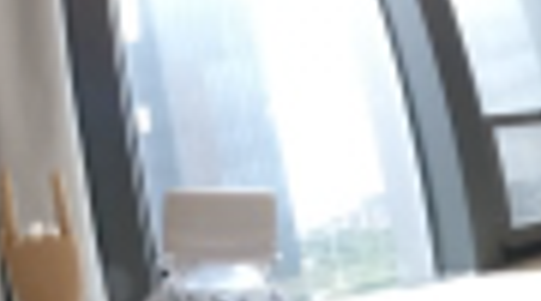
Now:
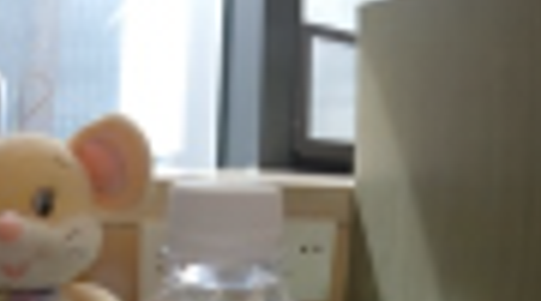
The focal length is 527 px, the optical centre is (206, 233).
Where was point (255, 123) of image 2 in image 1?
[466, 229]
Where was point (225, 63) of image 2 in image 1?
[421, 169]
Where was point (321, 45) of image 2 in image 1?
[503, 133]
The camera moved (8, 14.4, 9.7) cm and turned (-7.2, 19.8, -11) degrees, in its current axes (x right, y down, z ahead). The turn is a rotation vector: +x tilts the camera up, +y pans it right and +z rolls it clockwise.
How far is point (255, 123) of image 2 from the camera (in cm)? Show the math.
In image 1: (466, 229)
Lens distortion: too large to triangulate
Depth by eye ≈ 107.9 cm
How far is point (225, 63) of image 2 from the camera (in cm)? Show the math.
In image 1: (421, 169)
Lens distortion: too large to triangulate
Depth by eye ≈ 116.2 cm
